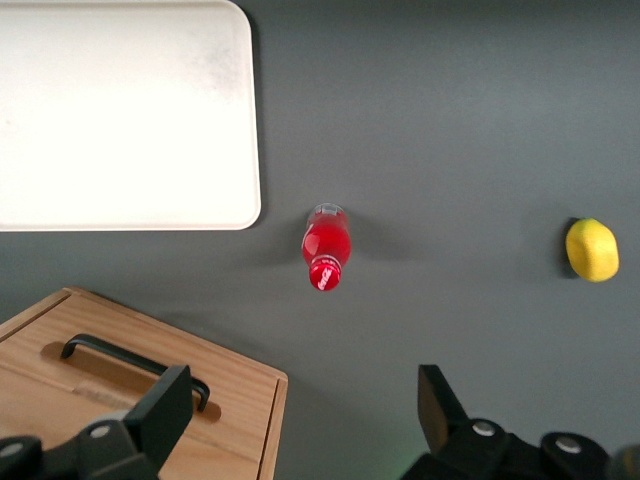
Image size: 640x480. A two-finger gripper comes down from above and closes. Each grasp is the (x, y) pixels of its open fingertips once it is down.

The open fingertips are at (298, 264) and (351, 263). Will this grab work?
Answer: Yes

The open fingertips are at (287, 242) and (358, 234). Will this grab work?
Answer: No

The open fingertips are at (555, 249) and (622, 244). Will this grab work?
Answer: Yes

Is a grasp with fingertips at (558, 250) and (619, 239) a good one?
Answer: Yes

